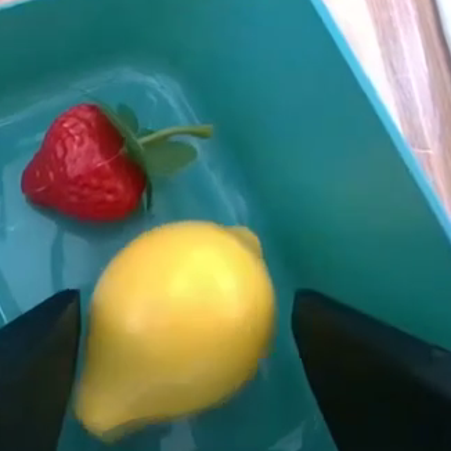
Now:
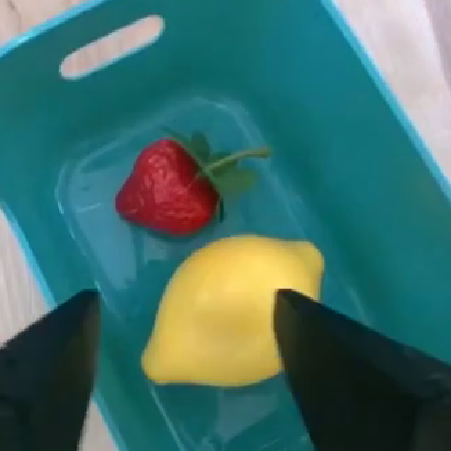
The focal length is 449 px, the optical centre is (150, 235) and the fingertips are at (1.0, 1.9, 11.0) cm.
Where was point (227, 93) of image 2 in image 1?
[159, 66]
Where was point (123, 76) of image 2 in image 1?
[36, 26]
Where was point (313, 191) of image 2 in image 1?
[253, 179]
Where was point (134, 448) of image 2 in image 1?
out of view
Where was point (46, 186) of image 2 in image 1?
out of view
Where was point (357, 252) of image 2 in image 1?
[301, 246]
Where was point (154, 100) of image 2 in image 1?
[74, 67]
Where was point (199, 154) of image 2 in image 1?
[125, 124]
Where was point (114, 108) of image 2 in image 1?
[24, 68]
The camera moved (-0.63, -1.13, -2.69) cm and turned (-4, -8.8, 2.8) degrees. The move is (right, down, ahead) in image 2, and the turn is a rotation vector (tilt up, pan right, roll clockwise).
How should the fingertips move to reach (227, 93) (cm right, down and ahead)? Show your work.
Same point in image 1: (159, 66)
Lens distortion: small
Corrected for the turn = (159, 66) rotated by (4, 8.8, -2.8) degrees = (221, 25)
Disparity in y = 25 - 93 = -68 px
Pixels from centre = 25 - 235 = -210 px
Depth = (focal length * move down - pixels from centre * move ahead) / disparity = (449 * (-1.13) - (-210) * (-2.69)) / (-68) = (-507.37 - 564.9) / (-68) = -1072.27 / (-68) = 15.8 cm
Right of the camera = (x - centre x) * depth / focal length = (227 - 150) * 15.8 / 449 = 2.7 cm
Down from the camera = (y - centre y) * depth / focal length = (93 - 235) * 15.8 / 449 = -5.0 cm
From the fingertips = (right, down, depth) - fingertips = (2.7, -5.0, 15.8) - (1.0, 1.9, 11.0) = (1.7, -6.9, 4.8) cm
Between the fingers? no
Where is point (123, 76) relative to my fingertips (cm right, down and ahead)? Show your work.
Same point in image 1: (36, 26)
Lens distortion: small
Corrected for the turn = (36, 26) rotated by (4, 8.8, -2.8) degrees = (94, -2)
Disparity in y = -2 - 76 = -78 px
Pixels from centre = -2 - 235 = -237 px
Depth = (focal length * move down - pixels from centre * move ahead) / disparity = (449 * (-1.13) - (-237) * (-2.69)) / (-78) = (-507.37 - 637.53) / (-78) = -1144.9 / (-78) = 14.7 cm
Right of the camera = (x - centre x) * depth / focal length = (123 - 150) * 14.7 / 449 = -0.9 cm
Down from the camera = (y - centre y) * depth / focal length = (76 - 235) * 14.7 / 449 = -5.2 cm
From the fingertips = (right, down, depth) - fingertips = (-0.9, -5.2, 14.7) - (1.0, 1.9, 11.0) = (-1.9, -7.1, 3.7) cm
Between the fingers? no
